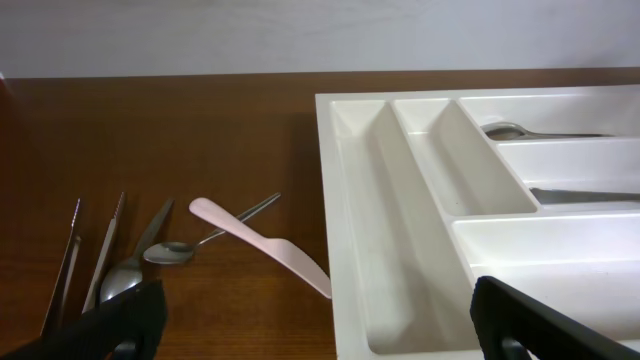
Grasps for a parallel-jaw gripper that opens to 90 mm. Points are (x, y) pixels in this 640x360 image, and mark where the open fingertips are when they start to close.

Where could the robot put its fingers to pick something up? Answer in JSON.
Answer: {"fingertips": [[168, 279], [175, 234]]}

